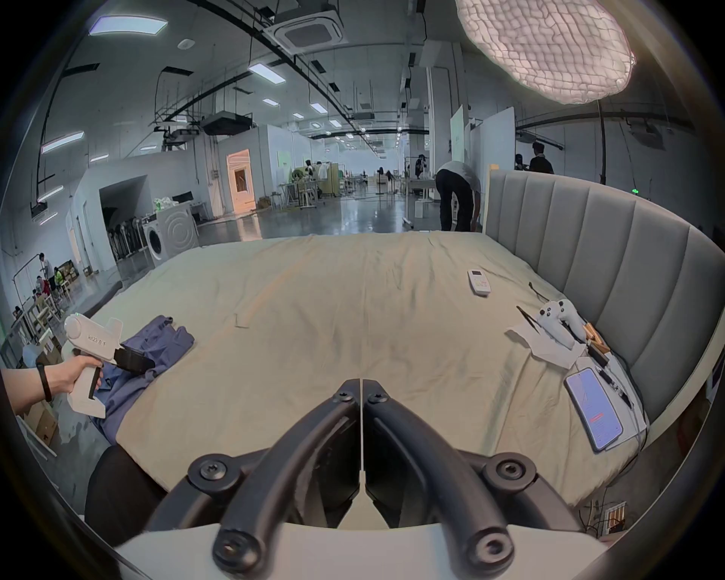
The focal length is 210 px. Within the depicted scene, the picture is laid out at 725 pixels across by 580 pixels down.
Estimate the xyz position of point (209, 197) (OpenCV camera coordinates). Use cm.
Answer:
(-510.9, -310.0, 552.5)

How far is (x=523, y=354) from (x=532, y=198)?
1.982 feet

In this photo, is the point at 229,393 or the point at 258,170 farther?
the point at 258,170

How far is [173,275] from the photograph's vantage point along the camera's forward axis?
0.789 meters

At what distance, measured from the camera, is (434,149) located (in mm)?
4573

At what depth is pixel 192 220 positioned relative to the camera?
2229 millimetres

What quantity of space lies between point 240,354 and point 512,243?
101.0 centimetres

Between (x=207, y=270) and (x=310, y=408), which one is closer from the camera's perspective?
(x=310, y=408)

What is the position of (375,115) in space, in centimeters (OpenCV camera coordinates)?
(40.8, -579.2, 555.6)

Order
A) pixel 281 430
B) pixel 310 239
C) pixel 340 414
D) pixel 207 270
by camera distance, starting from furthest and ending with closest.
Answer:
1. pixel 310 239
2. pixel 207 270
3. pixel 281 430
4. pixel 340 414

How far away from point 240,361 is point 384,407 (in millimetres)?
385

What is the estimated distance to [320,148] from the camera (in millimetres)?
5946

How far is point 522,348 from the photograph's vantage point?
34.2 cm

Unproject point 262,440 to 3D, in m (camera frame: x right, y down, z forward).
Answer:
(-0.141, 0.211, 0.231)

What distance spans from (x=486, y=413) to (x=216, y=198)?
27.305 feet

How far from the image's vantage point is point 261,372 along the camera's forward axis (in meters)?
0.341

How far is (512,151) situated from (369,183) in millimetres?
5037

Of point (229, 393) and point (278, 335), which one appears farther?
point (278, 335)

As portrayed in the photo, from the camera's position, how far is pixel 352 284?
60.4cm

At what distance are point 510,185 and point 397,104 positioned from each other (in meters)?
7.260

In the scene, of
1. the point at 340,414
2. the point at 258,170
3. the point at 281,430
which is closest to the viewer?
the point at 340,414

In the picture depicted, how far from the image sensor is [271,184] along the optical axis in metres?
5.869

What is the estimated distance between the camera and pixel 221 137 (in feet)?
16.772
